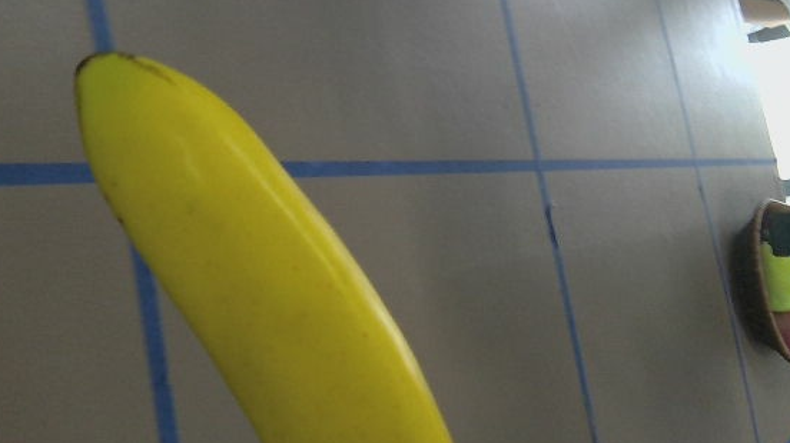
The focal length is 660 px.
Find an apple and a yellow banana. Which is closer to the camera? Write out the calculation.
Apple: pixel (783, 272), depth ≈ 86.0 cm
Yellow banana: pixel (284, 310), depth ≈ 12.8 cm
Comparison: 12.8 < 86.0
Closer: yellow banana
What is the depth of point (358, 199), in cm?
44.1
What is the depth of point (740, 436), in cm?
81.6
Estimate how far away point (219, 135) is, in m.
0.139
